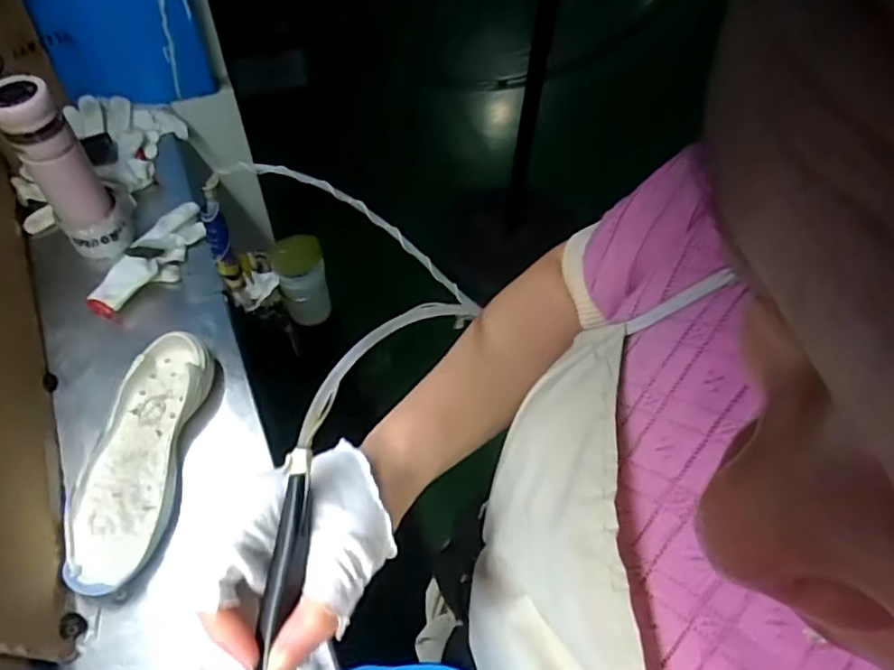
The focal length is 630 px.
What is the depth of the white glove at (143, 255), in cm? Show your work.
Opposite edges: (91, 309), (200, 209)
Actual size ≈ 19.4 cm
Size in the image = √((200 − 91)² + (309 − 209)²) = 148 px
Depth = focal length × actual size ÷ size in the image = 630 × 19.4 ÷ 148 = 82.6 cm
